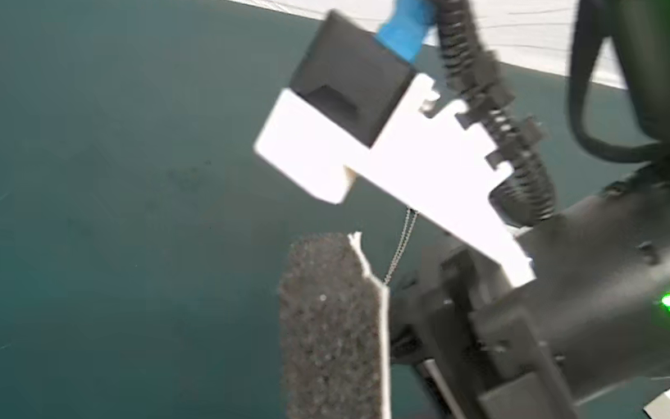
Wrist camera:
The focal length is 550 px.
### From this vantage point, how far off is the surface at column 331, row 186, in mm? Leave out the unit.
141

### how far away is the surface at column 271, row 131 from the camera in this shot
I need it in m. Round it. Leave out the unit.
0.14

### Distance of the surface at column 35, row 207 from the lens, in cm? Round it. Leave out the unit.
37

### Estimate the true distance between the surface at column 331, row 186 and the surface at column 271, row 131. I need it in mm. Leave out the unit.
20

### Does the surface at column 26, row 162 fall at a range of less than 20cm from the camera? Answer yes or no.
No

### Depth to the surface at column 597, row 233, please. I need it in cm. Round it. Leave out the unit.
16

